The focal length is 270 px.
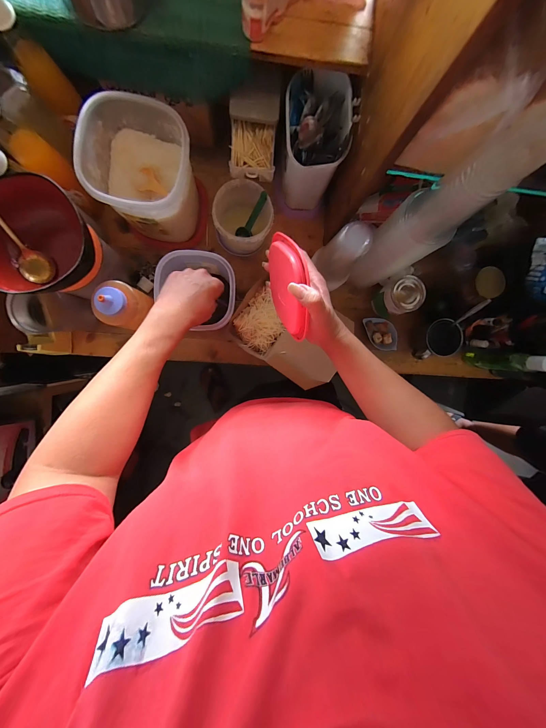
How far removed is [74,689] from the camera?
14.4 cm

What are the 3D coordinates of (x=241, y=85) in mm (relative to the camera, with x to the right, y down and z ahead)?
(-55, -492, 471)

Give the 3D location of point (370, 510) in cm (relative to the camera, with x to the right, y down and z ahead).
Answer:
(8.1, 12.2, 22.1)

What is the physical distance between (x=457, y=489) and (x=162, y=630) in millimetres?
246

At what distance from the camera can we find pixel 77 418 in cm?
30.5

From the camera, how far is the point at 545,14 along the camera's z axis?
231mm

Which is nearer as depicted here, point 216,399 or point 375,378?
point 375,378

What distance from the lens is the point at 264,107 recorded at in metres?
0.473

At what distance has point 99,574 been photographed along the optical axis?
0.671ft

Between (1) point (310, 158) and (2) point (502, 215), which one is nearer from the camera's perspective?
(1) point (310, 158)

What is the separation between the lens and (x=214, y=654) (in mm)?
145

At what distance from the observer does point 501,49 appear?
0.241 m

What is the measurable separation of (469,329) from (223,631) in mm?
693

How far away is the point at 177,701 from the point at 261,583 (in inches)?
2.63

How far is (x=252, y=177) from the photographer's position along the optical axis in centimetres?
51.5

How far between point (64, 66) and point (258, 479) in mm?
716

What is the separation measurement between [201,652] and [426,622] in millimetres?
129

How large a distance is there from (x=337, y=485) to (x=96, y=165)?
60.9 centimetres

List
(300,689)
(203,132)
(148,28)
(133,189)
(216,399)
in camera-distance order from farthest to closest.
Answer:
(216,399)
(203,132)
(133,189)
(148,28)
(300,689)

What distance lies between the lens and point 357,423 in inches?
14.29

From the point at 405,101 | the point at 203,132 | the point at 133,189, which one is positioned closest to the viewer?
the point at 405,101

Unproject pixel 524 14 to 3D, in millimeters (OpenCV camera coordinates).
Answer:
(218, -303, 231)

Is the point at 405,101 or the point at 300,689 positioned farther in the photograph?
the point at 405,101
